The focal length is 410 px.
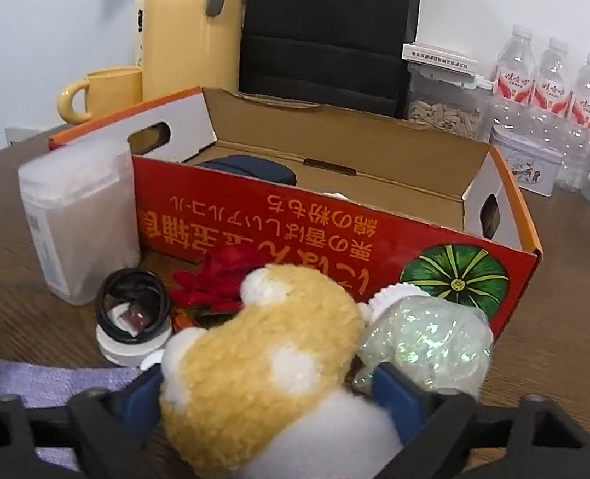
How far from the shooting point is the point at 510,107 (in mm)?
532

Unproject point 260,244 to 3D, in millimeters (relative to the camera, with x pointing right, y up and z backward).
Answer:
(-20, -3, -233)

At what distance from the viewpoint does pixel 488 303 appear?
20.1 centimetres

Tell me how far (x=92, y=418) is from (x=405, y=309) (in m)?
0.133

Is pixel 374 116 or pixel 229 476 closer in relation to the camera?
pixel 229 476

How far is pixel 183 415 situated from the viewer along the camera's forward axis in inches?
4.62

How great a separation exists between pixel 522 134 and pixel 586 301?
1.091ft

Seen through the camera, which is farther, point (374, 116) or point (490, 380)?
point (374, 116)

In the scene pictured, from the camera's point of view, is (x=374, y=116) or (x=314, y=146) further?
(x=314, y=146)

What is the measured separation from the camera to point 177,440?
0.120m

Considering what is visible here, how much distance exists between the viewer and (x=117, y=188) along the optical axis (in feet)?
0.695

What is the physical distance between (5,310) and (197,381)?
16.9cm

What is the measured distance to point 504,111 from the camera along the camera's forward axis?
53.9 cm

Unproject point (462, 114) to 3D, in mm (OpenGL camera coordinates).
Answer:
(225, 172, -499)

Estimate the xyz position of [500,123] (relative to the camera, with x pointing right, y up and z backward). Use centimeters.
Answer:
(31.2, 18.0, -54.5)

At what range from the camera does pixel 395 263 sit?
0.687 ft

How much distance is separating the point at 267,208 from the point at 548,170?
1.486 ft

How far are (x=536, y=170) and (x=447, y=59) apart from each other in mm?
191

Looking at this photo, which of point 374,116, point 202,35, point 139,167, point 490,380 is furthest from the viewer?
point 202,35

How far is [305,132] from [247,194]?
0.235 metres

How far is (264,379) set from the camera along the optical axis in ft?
0.397

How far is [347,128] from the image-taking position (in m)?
0.413

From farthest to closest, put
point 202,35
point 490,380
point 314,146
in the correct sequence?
1. point 202,35
2. point 314,146
3. point 490,380
